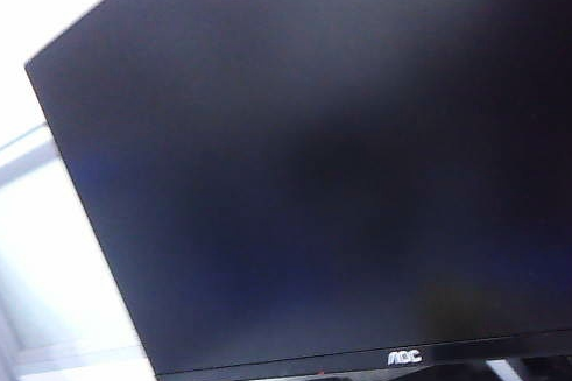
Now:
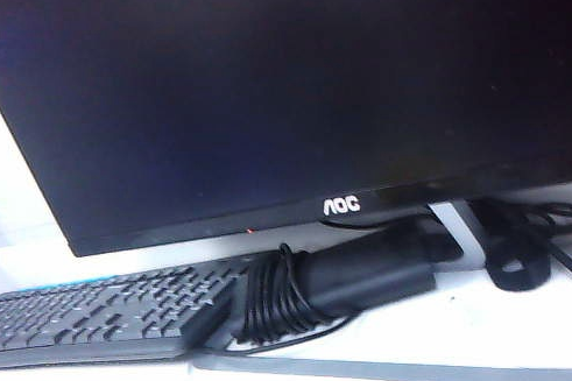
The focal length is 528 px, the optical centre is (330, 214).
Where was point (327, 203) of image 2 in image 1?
[392, 354]
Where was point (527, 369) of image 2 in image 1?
out of view
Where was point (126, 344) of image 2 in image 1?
out of view
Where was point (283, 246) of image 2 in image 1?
[346, 379]
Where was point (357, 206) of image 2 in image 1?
[418, 358]
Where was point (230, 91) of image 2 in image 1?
[310, 261]
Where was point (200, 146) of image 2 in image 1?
[282, 301]
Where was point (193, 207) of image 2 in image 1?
[272, 351]
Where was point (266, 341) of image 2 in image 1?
out of view
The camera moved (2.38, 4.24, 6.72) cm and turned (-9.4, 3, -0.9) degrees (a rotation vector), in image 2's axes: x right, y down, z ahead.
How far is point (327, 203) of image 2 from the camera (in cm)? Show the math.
Same point in image 1: (392, 354)
Lens distortion: small
Without the rotation = (392, 354) rotated by (9.4, -3, 0.9) degrees = (361, 265)
Parallax in y = 265 - 203 = 62 px
Pixels from centre = 265 - 214 = 51 px
Depth = (focal length · move down - pixels from centre · move ahead) / parallax = (528 · 4.24 - 51 · 6.72) / 62 = (2238.72 - 342.72) / 62 = 1896 / 62 = 30.6 cm
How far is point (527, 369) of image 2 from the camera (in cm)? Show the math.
Same point in image 1: out of view, so can't triangulate
Estimated depth ≈ 25.8 cm
